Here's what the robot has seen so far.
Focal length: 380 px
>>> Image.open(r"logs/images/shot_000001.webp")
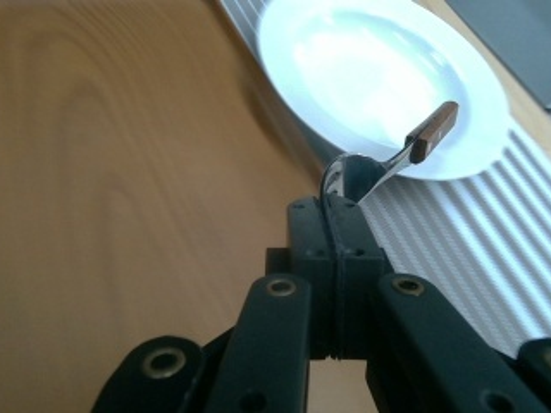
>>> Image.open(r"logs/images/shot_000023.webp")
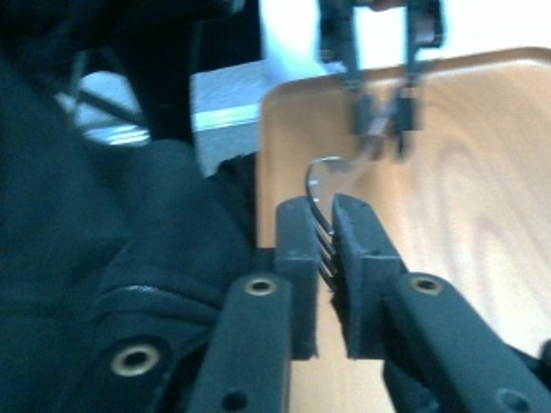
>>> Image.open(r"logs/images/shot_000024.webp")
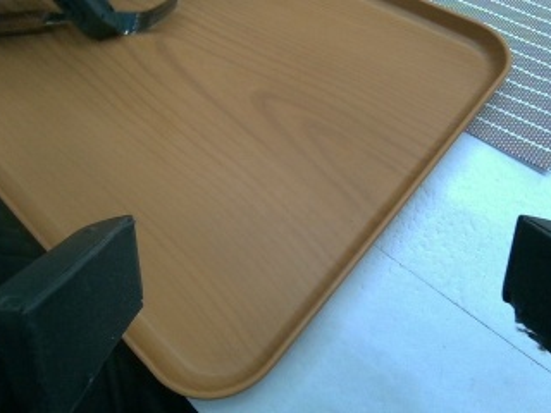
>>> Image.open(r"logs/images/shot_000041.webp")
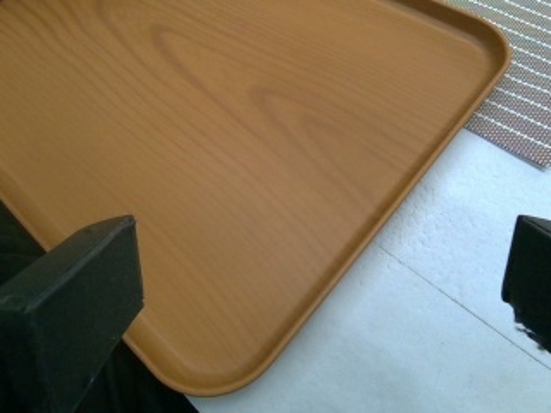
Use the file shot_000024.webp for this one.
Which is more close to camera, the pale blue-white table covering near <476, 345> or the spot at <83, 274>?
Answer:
spot at <83, 274>
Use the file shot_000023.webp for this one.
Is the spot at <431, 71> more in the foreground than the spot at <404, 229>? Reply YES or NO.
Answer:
NO
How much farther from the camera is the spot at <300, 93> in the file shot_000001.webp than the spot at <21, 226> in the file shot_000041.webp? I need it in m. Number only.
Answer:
0.049
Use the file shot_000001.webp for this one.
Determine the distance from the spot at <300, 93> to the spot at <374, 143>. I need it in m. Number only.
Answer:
0.062
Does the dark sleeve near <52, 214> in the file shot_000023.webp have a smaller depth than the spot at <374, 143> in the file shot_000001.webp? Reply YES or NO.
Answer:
YES
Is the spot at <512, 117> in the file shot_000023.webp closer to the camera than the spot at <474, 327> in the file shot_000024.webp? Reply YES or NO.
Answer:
NO
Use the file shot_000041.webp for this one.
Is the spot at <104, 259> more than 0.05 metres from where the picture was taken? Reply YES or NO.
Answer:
YES
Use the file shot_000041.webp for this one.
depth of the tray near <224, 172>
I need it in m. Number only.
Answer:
0.206
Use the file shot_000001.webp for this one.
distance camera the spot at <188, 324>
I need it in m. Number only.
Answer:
0.188
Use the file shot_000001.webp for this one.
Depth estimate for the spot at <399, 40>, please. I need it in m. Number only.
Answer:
0.328
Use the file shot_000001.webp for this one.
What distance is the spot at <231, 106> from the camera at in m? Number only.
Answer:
0.265
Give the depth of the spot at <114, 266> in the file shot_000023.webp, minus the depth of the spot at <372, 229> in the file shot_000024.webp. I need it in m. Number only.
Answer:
0.047
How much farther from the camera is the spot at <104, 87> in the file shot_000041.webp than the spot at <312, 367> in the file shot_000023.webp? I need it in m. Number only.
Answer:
0.046
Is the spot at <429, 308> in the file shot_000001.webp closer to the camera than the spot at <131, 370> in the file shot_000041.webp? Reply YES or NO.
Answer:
YES
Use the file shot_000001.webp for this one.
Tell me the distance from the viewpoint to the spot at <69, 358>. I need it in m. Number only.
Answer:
0.168
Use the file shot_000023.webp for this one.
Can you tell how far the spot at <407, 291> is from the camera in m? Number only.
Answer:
0.069
